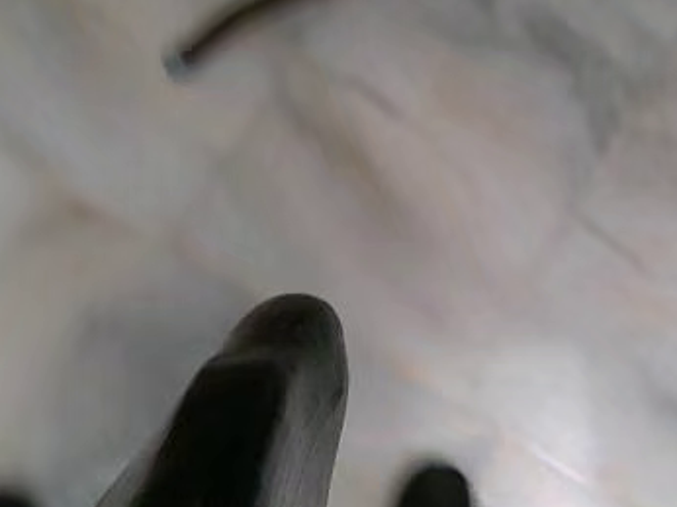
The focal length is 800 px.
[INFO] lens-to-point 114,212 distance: 0.725 m
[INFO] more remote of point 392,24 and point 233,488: point 392,24
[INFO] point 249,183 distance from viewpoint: 0.712 m
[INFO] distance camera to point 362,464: 0.647 m
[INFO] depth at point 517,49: 0.718 m
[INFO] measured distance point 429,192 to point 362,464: 0.239 m
